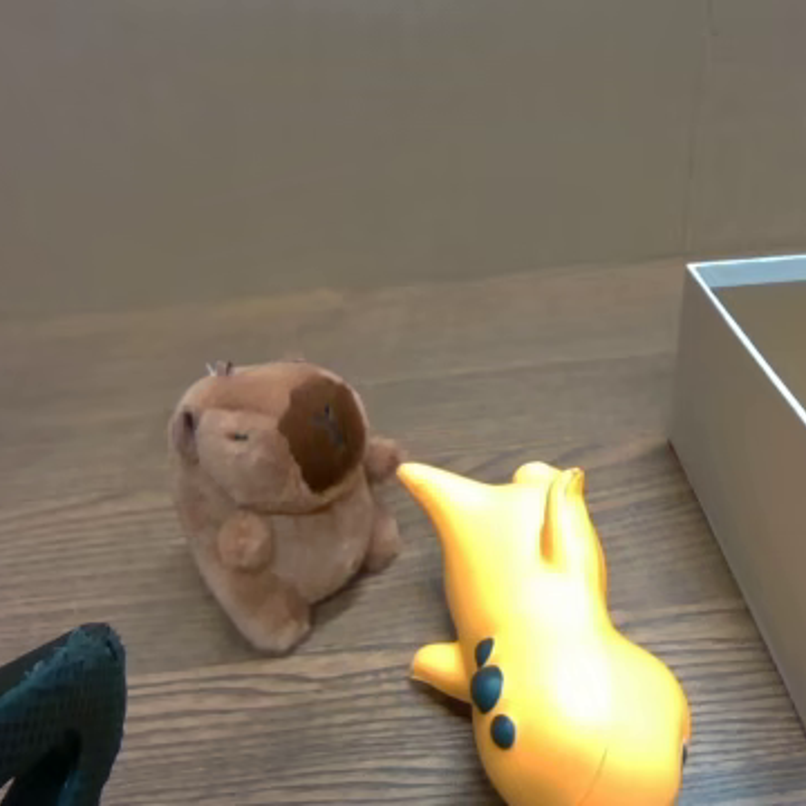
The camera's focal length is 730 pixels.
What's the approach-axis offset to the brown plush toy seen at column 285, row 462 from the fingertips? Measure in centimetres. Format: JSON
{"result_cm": 15.2}

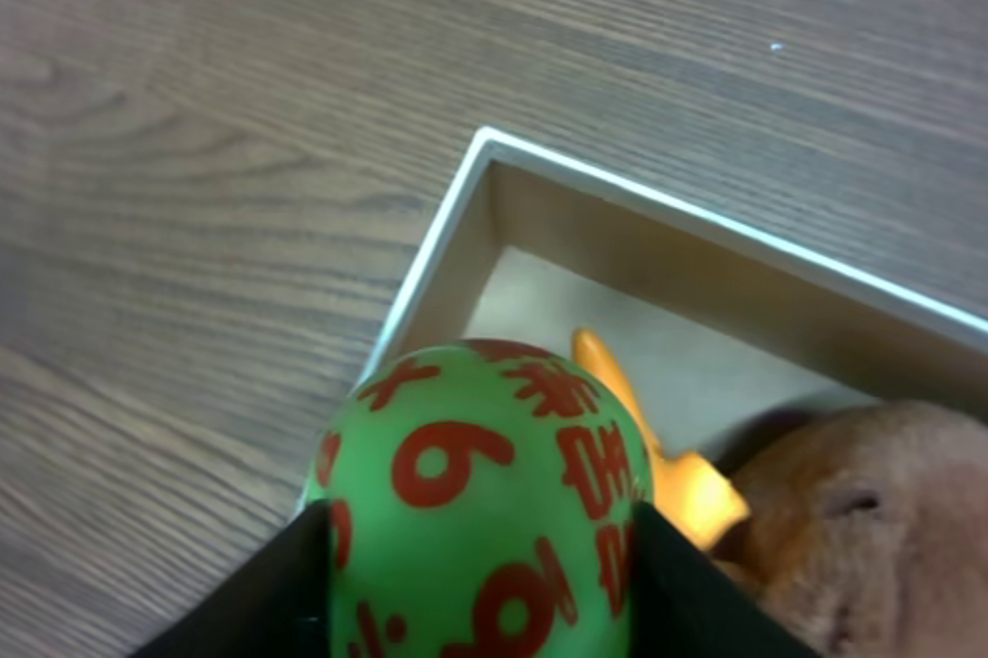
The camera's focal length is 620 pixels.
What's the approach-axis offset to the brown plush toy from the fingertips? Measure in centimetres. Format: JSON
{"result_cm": 2.7}

